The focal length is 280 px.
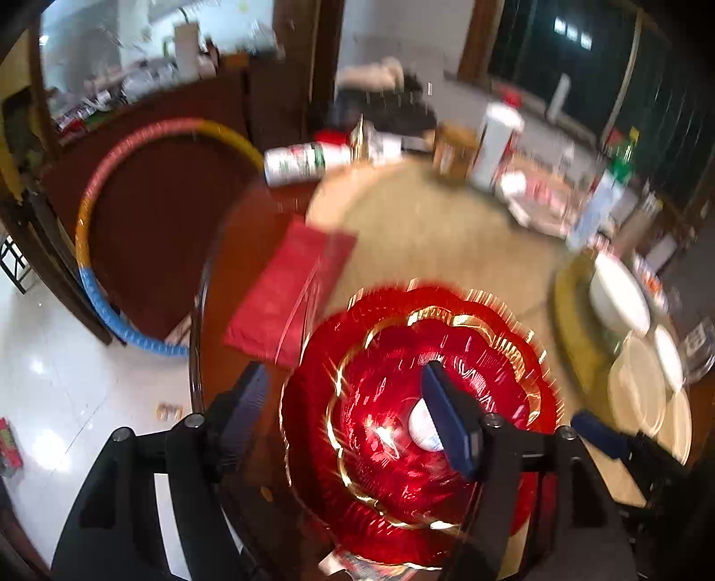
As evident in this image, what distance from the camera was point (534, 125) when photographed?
106.1 cm

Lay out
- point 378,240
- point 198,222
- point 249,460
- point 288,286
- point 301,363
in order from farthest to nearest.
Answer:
point 198,222
point 378,240
point 288,286
point 249,460
point 301,363

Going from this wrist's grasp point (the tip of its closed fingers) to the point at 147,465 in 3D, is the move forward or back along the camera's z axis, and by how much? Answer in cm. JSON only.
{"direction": "back", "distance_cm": 7.3}

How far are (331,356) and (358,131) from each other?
433 millimetres

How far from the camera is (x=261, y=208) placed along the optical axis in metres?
0.370

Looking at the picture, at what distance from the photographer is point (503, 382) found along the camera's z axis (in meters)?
0.192

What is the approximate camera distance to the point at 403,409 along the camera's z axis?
182 millimetres

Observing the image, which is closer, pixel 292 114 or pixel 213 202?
pixel 213 202

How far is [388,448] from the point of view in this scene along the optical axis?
16.3 cm

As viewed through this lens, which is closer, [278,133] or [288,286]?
[288,286]

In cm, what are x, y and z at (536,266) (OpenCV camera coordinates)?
(31.0, -4.3, 36.6)

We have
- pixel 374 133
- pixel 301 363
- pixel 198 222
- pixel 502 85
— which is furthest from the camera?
pixel 502 85

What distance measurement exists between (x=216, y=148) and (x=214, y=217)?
0.298 m

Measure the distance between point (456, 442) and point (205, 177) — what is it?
113.6 centimetres

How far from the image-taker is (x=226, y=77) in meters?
0.773

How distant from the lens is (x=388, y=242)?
0.346 m

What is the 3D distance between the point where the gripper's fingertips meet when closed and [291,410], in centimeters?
4.7

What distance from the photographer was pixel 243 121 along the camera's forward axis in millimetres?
996

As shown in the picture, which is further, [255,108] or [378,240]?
[255,108]

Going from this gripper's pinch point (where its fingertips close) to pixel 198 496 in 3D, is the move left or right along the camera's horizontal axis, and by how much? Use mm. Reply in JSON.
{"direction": "left", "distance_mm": 34}

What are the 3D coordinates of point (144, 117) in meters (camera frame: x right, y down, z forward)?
(-0.666, -0.584, 0.593)

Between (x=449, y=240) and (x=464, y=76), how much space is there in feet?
4.804

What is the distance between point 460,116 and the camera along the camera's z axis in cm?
128.8

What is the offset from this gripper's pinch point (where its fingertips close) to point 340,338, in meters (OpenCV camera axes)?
(-0.002, -0.005, 0.047)

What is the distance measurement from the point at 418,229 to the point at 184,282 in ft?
3.347

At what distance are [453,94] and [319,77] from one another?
0.789m

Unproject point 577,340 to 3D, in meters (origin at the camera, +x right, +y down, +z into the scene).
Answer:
(0.311, 0.063, 0.265)
